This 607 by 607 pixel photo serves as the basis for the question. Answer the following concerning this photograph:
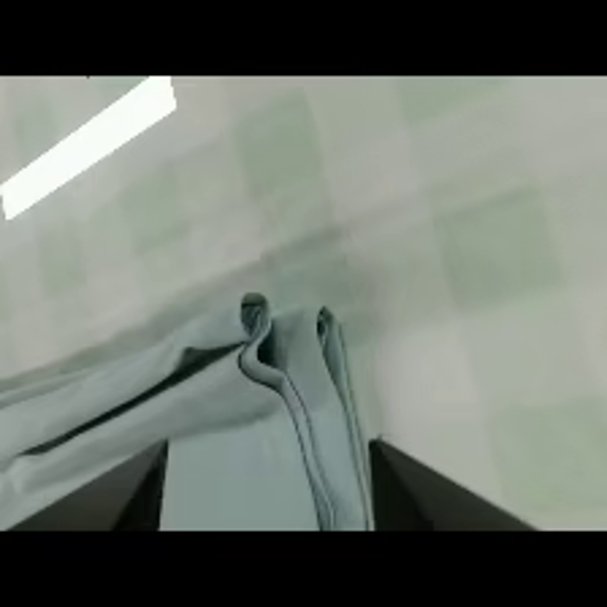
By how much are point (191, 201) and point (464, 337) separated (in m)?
0.150

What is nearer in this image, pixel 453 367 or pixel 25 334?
pixel 453 367

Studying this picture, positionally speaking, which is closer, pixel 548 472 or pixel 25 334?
pixel 548 472

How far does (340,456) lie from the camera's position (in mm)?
263

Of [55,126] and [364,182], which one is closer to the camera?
[364,182]

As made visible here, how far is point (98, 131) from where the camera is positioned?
34.5cm

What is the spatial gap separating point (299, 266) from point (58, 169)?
0.178 meters

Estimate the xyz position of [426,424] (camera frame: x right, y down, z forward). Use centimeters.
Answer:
(6.4, 3.4, 24.3)

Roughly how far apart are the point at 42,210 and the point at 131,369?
12.3cm

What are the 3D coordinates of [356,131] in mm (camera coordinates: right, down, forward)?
(38, -85, 258)

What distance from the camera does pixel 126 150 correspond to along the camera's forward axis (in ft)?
1.096

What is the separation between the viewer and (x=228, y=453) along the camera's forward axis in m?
0.294

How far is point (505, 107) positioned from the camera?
0.739 feet

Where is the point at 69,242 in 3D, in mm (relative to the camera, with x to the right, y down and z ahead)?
(-113, -55, 363)

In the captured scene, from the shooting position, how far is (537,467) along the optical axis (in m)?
0.221

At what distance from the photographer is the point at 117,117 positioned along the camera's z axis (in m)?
0.336

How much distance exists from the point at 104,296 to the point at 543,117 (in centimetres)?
23.4

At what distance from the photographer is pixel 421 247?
242mm

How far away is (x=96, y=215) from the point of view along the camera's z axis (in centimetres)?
34.8

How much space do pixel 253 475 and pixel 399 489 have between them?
0.423 ft

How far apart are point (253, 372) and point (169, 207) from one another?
100mm
